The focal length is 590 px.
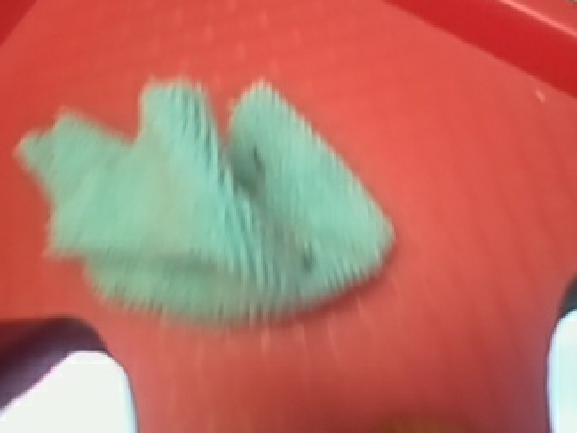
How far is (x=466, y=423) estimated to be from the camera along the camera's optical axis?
136 mm

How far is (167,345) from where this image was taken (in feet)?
0.49

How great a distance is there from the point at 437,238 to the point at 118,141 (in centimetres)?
8.6

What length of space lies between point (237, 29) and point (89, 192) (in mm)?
60

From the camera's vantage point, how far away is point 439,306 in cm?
14.2

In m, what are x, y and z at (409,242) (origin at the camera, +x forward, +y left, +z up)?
(0.146, -0.030, -0.007)

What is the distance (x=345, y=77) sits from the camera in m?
0.16

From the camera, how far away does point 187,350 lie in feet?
0.49

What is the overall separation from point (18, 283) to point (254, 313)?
0.07m

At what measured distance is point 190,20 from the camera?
16.8 cm

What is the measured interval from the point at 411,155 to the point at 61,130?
9.4 centimetres

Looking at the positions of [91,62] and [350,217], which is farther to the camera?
[91,62]

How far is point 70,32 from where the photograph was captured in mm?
173

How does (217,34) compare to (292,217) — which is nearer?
(292,217)

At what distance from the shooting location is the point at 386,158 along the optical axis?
15.1cm

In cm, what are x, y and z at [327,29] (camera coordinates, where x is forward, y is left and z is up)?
(16.1, -1.1, 5.3)

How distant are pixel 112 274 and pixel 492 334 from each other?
0.09 m

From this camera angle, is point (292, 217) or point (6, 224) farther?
point (6, 224)

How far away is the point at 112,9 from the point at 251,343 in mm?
105

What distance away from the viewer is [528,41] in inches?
5.66

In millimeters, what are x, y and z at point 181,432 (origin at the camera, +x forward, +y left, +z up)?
(145, 25, -50)
